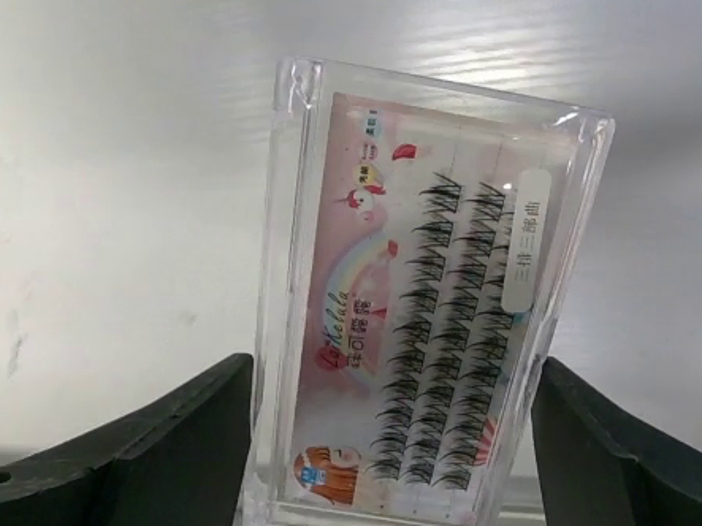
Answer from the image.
Q: distance between the point at (352, 480) and the point at (94, 518) (cm)? Just the number.
=> 8.1
The point at (94, 518) and the point at (206, 151): how much farther off is the second one (cm)? Just the number.
=> 21.8
Pick the farther one: the point at (557, 412) or the point at (171, 298).
=> point at (171, 298)
depth from camera for the point at (644, 385)
Give it in cm. Just the number.
=> 24.5
Depth reading at the point at (422, 403) (cm)? Just the number.
=> 13.7
What distance is the point at (352, 480) from the camera at (cm)? Just the number.
=> 14.8
How far does the point at (422, 403) sit from the point at (171, 298) (cm)? Just the number.
=> 21.4
